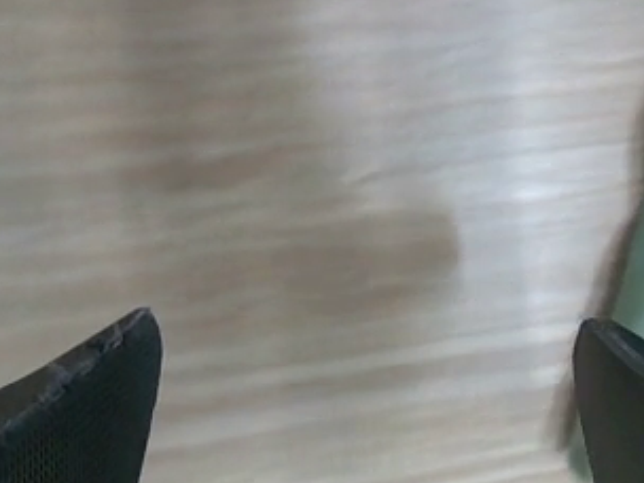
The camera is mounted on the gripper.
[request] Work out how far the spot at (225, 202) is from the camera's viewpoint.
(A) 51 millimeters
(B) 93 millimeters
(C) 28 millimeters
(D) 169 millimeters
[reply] (D) 169 millimeters
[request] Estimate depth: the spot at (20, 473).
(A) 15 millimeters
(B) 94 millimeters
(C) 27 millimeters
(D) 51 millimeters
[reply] (B) 94 millimeters
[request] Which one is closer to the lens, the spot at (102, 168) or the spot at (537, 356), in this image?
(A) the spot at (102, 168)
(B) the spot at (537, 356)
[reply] (A) the spot at (102, 168)
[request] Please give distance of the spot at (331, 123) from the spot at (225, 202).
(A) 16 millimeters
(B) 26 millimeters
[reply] (B) 26 millimeters
